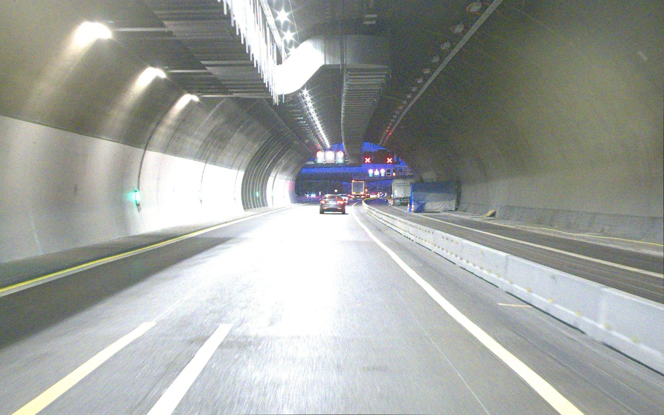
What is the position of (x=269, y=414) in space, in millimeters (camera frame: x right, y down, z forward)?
(-418, 1457, 8235)

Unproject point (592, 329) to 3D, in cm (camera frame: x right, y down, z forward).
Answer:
(280, 133, 1262)

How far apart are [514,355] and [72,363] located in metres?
4.15

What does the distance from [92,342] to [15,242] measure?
12743mm

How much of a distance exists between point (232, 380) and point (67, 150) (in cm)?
2055

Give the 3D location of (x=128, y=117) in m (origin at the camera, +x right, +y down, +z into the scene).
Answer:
(-5.93, -2.53, 34.97)

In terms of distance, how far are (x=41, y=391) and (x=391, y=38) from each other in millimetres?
37589

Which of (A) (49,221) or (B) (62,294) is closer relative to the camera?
(B) (62,294)

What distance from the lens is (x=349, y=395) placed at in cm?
911

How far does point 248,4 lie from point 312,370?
1721 centimetres

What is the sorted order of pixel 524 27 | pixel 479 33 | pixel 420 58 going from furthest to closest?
pixel 420 58, pixel 479 33, pixel 524 27

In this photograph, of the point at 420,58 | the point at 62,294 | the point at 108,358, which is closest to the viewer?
the point at 108,358

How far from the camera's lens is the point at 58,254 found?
27.6 metres

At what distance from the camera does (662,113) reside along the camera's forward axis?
34865 mm

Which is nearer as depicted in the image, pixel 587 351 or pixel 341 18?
pixel 587 351

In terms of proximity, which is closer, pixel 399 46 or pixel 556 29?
pixel 556 29

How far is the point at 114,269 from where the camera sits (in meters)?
23.8

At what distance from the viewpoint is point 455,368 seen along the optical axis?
10.6m

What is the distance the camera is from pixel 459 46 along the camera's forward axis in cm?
4772

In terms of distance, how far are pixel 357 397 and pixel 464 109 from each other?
60.8 meters

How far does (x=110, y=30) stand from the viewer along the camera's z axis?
25833 millimetres

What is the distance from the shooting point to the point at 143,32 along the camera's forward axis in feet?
87.6

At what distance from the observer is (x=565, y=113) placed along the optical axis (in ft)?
153
